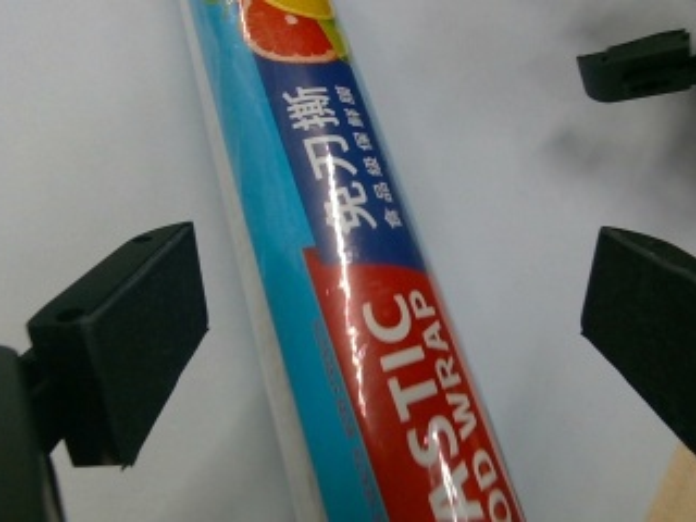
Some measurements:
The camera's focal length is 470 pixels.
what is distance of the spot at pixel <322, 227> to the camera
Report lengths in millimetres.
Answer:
about 127 millimetres
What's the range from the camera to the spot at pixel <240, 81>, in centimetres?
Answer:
about 14.9 centimetres
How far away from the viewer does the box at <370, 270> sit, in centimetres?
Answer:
about 12.4 centimetres
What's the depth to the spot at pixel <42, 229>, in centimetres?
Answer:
about 17.6 centimetres
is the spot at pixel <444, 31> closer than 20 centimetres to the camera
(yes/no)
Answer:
no
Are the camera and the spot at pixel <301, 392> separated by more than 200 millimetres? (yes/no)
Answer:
no
